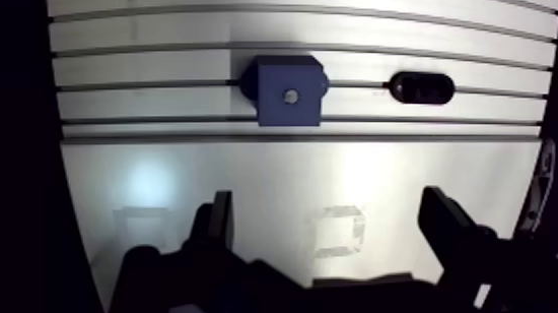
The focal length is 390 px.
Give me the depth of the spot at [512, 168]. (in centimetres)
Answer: 60 cm.
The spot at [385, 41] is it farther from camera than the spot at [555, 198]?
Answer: No.
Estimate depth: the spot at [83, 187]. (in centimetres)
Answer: 53 cm.
